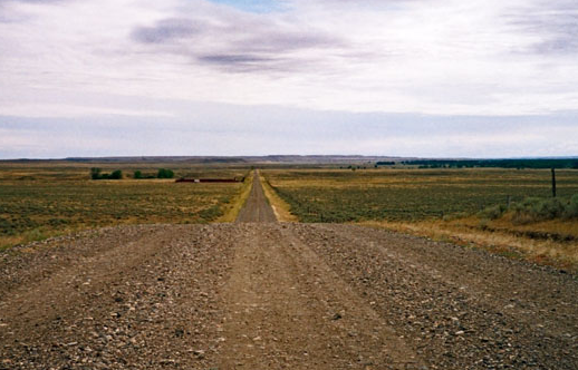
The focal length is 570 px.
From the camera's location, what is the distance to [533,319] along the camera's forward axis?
8074mm

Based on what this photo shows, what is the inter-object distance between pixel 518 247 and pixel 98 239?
12.8m

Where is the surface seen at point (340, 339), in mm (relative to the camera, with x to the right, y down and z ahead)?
(629, 1903, 7087)

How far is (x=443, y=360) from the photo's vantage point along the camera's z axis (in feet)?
20.8

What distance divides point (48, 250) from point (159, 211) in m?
36.5

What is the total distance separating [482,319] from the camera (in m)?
7.99

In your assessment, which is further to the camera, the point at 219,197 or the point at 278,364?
the point at 219,197

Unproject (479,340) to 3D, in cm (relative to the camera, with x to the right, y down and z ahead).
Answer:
(227, 187, 702)

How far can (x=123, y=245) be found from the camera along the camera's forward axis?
1626cm

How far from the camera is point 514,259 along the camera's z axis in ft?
47.7

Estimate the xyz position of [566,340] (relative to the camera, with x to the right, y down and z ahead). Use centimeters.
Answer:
(330, 186, 706)

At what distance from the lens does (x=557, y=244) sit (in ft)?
60.9

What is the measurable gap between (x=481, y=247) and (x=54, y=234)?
48.7 ft

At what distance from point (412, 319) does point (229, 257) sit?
21.6 feet

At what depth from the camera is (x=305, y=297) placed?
9.42 meters

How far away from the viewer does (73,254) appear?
1425cm

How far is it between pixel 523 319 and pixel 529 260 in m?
6.77

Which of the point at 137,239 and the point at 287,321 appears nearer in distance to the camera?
the point at 287,321

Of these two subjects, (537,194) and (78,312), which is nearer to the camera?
(78,312)

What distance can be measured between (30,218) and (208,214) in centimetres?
1405

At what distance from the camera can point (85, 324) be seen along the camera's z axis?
7.47 metres

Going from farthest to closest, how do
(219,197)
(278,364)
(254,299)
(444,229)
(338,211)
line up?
1. (219,197)
2. (338,211)
3. (444,229)
4. (254,299)
5. (278,364)

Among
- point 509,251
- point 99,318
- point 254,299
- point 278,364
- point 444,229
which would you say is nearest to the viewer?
point 278,364
